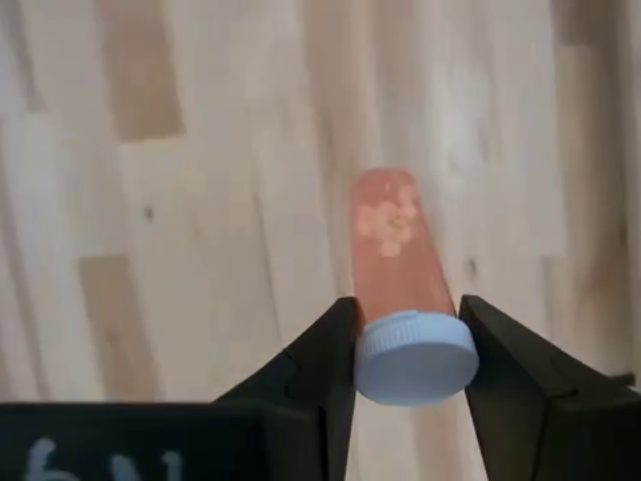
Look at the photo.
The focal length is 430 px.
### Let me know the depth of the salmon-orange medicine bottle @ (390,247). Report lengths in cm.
11.0cm

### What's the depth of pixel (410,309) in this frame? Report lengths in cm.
9.0cm

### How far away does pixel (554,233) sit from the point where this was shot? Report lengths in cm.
30.3cm

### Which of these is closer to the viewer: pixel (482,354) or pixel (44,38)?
Pixel (482,354)

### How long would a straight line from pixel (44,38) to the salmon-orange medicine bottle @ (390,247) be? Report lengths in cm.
30.7cm

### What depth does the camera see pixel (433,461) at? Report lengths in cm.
32.6cm

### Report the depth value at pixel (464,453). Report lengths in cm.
32.5cm

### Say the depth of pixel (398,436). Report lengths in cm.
32.5cm

